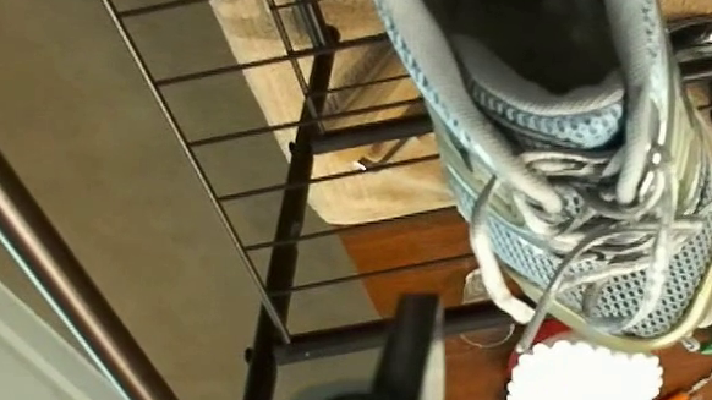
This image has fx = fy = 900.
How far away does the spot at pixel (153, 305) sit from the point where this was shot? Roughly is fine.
202cm
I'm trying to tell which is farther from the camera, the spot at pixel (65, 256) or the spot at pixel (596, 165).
the spot at pixel (65, 256)
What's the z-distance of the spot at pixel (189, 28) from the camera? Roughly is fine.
148cm
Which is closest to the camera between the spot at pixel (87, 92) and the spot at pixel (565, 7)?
the spot at pixel (565, 7)
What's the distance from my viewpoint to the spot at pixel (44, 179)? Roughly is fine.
180cm
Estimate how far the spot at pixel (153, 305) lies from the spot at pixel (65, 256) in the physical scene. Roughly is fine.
176cm
